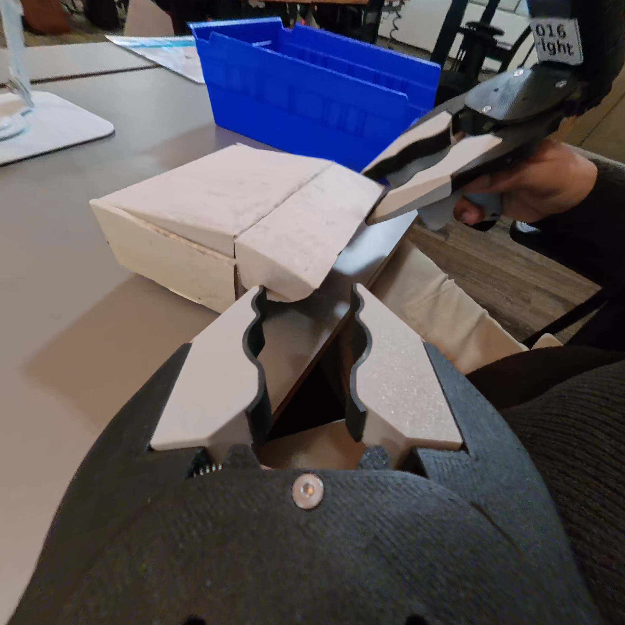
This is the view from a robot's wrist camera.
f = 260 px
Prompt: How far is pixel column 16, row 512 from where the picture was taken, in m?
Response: 0.123 m.

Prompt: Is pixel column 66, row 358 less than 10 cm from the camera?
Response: No.

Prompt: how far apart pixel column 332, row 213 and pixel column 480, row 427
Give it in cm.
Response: 15.4 cm.

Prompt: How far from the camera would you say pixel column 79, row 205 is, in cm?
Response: 25.2 cm.

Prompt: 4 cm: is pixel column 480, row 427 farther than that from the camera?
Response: Yes.

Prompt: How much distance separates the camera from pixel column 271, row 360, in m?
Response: 0.187 m.

